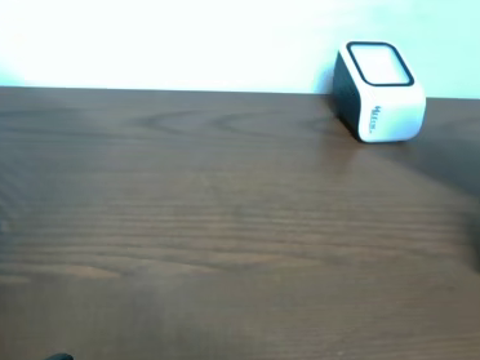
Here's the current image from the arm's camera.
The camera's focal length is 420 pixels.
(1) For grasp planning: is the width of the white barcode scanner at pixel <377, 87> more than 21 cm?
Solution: no
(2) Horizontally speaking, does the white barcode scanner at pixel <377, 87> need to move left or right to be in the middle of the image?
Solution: left
